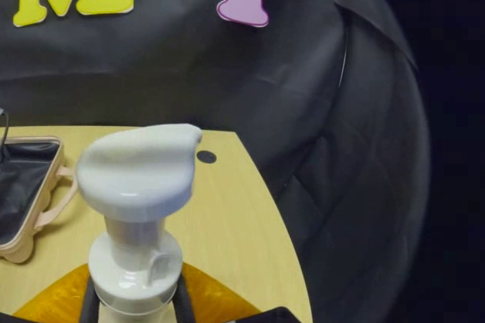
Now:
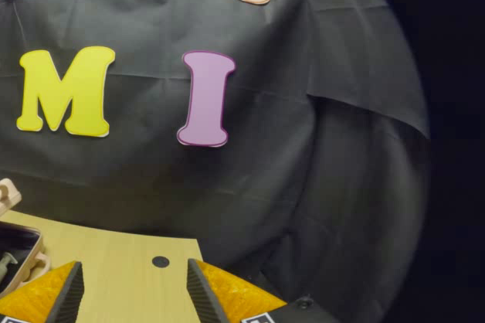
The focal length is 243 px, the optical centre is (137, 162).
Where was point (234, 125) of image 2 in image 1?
[273, 10]
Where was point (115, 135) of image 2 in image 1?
[142, 10]
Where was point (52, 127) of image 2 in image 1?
[60, 12]
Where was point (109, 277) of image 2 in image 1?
hidden
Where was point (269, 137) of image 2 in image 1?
[307, 28]
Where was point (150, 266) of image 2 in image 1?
[197, 162]
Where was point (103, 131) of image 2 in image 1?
[127, 6]
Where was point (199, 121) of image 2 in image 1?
out of view
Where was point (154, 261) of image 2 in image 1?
[200, 156]
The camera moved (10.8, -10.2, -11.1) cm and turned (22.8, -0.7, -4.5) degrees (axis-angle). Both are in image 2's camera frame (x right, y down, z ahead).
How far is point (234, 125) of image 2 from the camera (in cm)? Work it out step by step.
In image 1: (273, 10)
Lens distortion: too large to triangulate
Depth by eye ≈ 69.7 cm
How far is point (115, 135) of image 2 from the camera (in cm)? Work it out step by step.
In image 1: (142, 10)
Lens distortion: too large to triangulate
Depth by eye ≈ 72.5 cm
